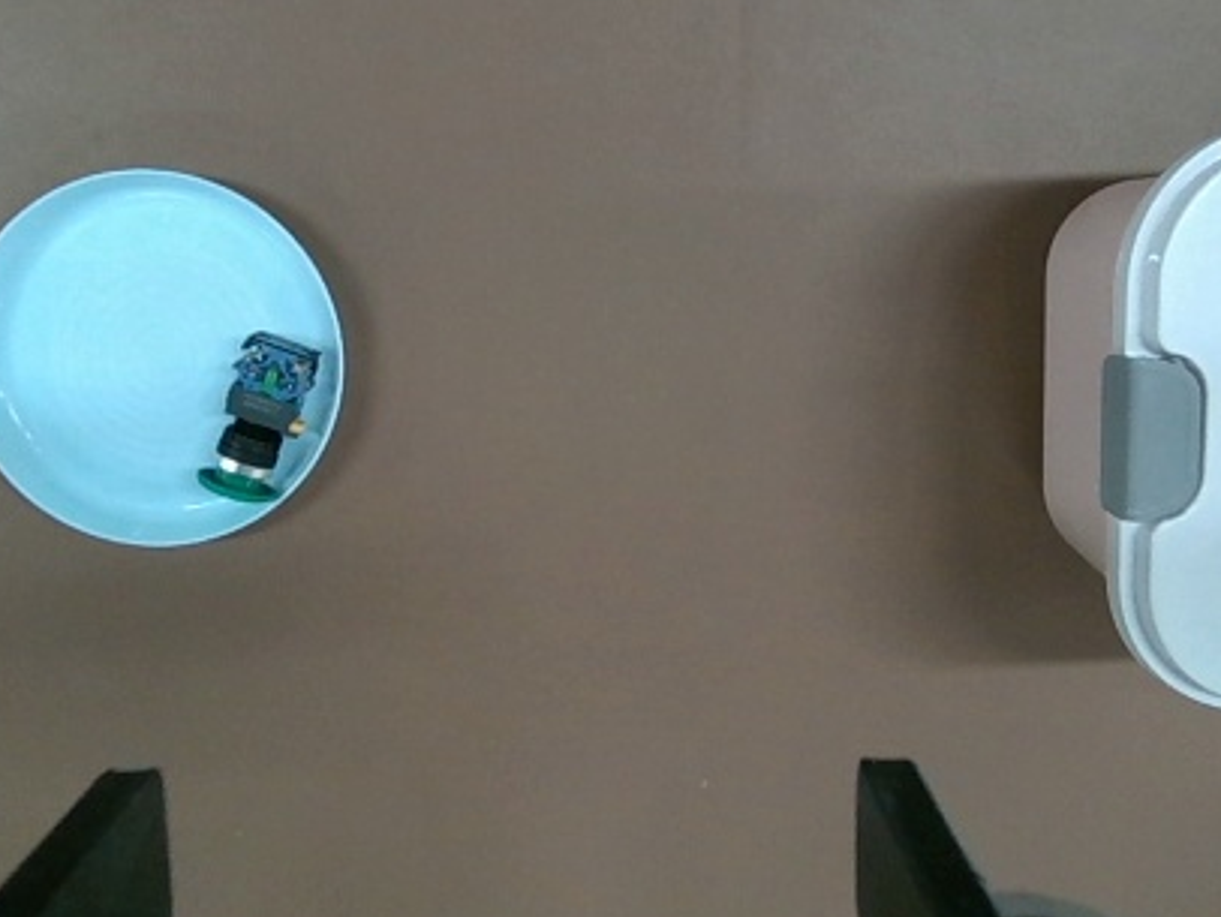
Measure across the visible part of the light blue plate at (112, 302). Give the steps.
Actual size ≈ 18.3 cm
Edges: (151, 172), (151, 545)
Apparent size = 545 − 172 = 373 px
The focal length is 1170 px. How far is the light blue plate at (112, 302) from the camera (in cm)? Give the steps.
Distance = focal length × actual size ÷ apparent size = 1170 × 18.3 ÷ 373 = 57.4 cm
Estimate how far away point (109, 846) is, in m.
0.13
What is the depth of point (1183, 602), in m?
0.45
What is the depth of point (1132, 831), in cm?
63.1
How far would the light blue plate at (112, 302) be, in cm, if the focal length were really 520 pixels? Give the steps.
Distance = focal length × actual size ÷ apparent size = 520 × 18.3 ÷ 373 = 25.5 cm
